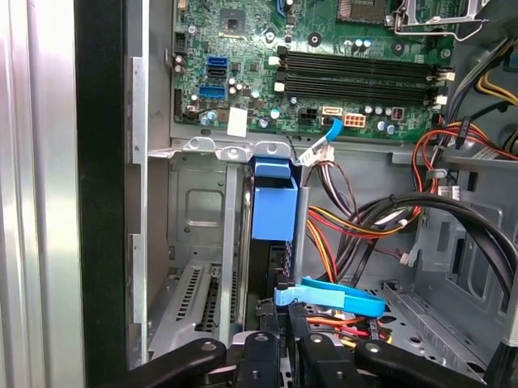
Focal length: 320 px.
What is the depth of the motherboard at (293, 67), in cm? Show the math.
Physical size ~ 24.1 cm
Opposite edges: (172, 65), (451, 71)
Size in the image = sqrt((451 - 172)**2 + (71 - 65)**2) = 279 px
Distance = focal length * physical size / size in the image = 320 * 24.1 / 279 = 27.6 cm
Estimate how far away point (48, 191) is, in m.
0.311
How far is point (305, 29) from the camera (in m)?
0.279
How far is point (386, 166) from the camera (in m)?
0.314
